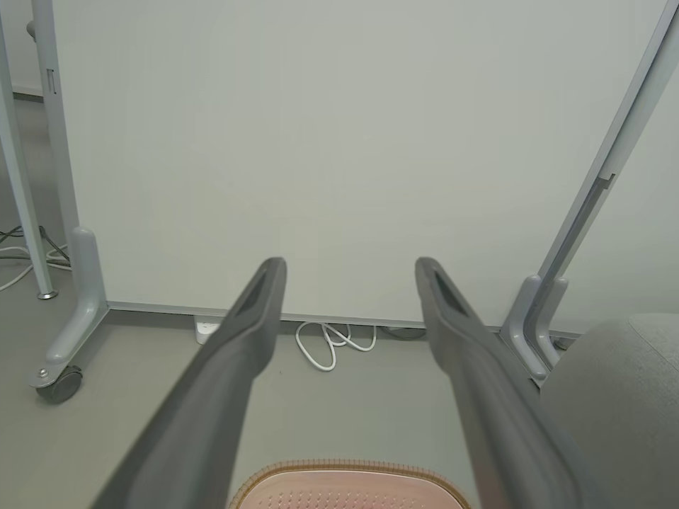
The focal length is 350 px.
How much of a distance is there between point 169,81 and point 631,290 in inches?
45.19

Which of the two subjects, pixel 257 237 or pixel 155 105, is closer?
pixel 155 105

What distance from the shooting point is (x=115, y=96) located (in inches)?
21.76

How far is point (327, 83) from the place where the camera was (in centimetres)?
56.1

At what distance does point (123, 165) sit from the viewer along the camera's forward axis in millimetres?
608

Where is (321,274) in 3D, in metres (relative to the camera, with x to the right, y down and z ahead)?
(-0.038, 0.042, 0.750)

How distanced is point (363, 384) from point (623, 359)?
0.478m

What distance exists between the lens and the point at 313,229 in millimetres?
694

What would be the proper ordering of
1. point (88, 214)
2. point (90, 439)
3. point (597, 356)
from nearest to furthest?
point (597, 356), point (90, 439), point (88, 214)

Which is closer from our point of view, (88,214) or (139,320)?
(88,214)

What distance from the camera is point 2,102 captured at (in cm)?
66.1

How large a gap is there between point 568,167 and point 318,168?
50.9 cm

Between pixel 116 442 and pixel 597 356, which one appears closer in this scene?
pixel 597 356

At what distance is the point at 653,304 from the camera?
2.891 ft

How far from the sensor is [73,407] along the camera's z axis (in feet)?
2.029

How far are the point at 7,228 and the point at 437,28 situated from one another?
128.7 centimetres

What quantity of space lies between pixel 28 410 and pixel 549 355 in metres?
1.081

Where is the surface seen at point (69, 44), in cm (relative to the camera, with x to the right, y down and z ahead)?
(-40.7, -31.6, 51.2)

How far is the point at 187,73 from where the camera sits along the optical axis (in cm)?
54.2

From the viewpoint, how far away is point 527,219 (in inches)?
28.26

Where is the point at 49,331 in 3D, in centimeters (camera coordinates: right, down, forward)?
(-61.5, 16.4, 75.3)

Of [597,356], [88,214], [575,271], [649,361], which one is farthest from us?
[575,271]
